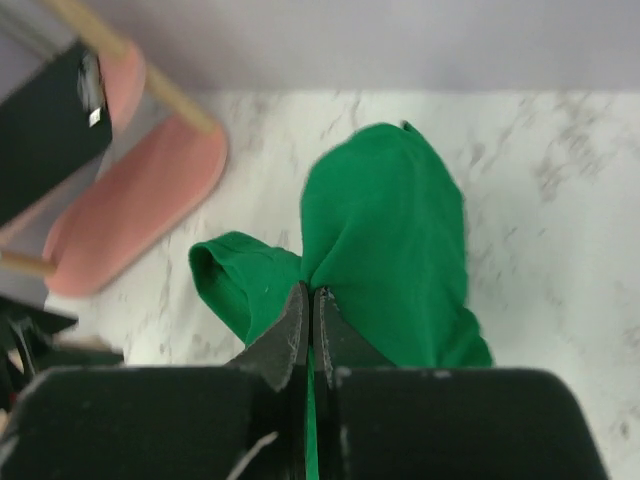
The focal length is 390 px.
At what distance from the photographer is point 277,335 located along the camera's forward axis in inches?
3.77

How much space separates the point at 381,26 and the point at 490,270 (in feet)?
0.958

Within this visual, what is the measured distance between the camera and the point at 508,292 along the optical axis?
40.6 centimetres

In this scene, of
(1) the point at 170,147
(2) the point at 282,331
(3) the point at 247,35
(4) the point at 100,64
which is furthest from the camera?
(1) the point at 170,147

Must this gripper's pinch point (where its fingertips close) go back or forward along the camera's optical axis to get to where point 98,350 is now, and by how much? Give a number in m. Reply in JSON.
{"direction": "forward", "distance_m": 0.209}

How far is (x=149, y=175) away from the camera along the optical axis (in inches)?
24.74

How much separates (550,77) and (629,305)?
25.3cm

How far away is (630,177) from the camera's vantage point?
394mm

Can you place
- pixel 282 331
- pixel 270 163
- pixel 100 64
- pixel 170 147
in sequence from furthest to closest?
pixel 170 147
pixel 270 163
pixel 100 64
pixel 282 331

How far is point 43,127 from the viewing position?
1.536 feet

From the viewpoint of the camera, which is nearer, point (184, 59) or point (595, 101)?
point (595, 101)

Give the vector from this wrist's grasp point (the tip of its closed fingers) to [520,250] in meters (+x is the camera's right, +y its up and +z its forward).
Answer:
(0.217, 0.011, 0.264)

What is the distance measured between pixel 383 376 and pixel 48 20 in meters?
0.789

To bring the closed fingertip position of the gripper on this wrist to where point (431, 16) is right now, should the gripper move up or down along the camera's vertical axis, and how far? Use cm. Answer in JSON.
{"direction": "up", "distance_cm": 25.0}

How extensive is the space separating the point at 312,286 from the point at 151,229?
516mm

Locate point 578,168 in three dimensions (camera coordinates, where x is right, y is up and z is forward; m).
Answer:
(0.279, 0.078, 0.415)

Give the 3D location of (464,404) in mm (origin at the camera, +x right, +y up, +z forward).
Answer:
(12, -13, 32)

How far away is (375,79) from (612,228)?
0.326 meters

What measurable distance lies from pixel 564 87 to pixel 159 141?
1.902ft

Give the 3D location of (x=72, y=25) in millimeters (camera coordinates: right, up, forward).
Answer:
(-257, 225, 404)

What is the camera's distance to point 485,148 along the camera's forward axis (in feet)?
1.508

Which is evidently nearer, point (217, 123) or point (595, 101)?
point (595, 101)

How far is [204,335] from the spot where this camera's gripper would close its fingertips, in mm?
429

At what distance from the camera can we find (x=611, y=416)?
346mm

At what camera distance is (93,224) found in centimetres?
64.7

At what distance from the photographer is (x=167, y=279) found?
23.14 inches

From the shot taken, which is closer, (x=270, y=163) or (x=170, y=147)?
(x=270, y=163)
